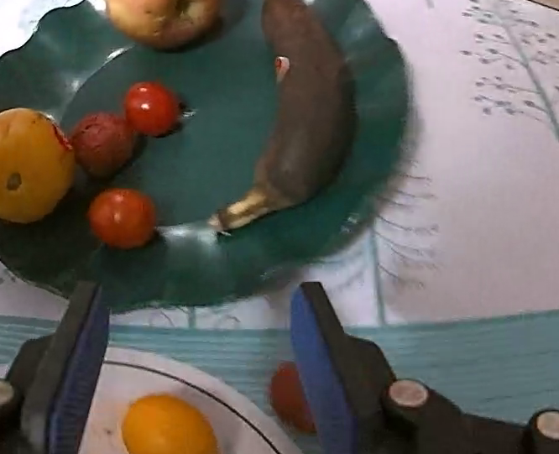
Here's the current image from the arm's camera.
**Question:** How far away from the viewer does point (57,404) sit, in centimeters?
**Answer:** 7.6 cm

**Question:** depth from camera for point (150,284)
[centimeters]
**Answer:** 20.9 cm

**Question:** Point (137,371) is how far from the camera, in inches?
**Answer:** 8.2 in

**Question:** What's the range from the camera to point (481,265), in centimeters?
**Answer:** 22.1 cm

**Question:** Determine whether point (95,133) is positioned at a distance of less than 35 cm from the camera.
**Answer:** Yes

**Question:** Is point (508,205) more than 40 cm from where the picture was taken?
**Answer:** No

